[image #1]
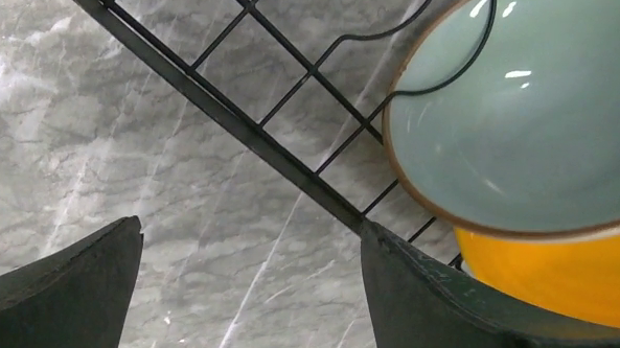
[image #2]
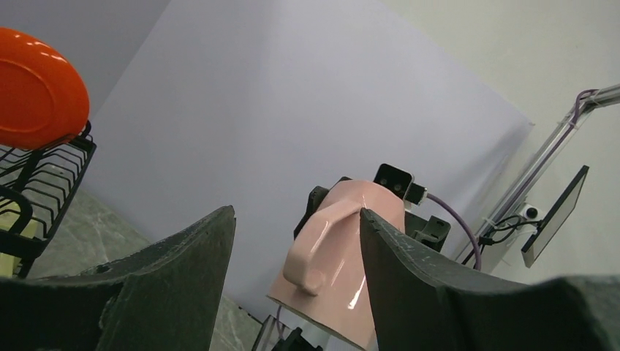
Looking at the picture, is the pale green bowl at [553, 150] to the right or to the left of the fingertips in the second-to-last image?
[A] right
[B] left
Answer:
A
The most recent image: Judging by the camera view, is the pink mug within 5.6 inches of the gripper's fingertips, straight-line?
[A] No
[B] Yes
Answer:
B
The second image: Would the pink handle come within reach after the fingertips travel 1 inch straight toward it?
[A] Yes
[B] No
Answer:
B
